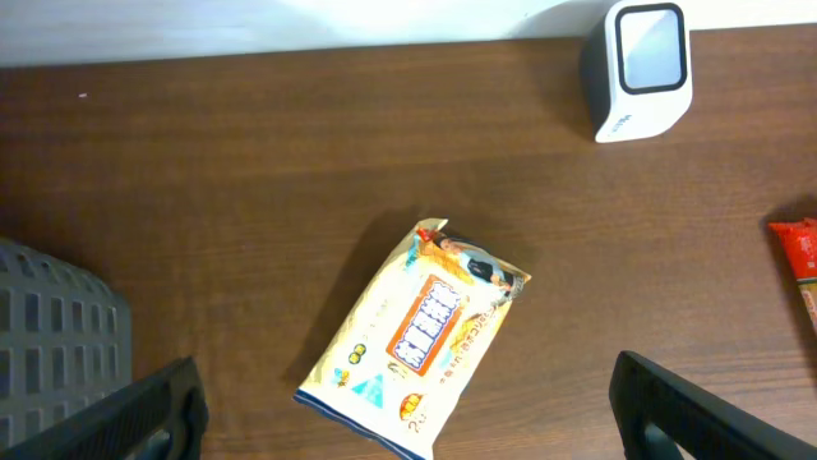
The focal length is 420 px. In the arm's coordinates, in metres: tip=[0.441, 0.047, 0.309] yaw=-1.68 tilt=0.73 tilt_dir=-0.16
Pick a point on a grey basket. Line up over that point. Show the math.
Grey basket: at (51, 325)
Going straight down, the gripper lands at: (394, 353)
Offset right in the image ≈ -0.242 m
Offset up in the image ≈ 0.018 m
Image right, in the arm's axes = (cos(yaw), sin(yaw)) = (cos(-1.68), sin(-1.68)) = (-0.109, -0.994)
Image up, in the arm's axes = (-sin(yaw), cos(yaw)) = (0.994, -0.109)
Move = offset right × image right + offset up × image up = -0.242 × (-0.109, -0.994) + 0.018 × (0.994, -0.109) = (0.044, 0.239) m
Target = tip + move = (0.441, 0.047) + (0.044, 0.239) = (0.485, 0.286) m
Distance to move = √(0.044² + 0.239²) = 0.243 m
Lined up before moving (within 0.02 m)? 0.243 ≥ 0.02, so no
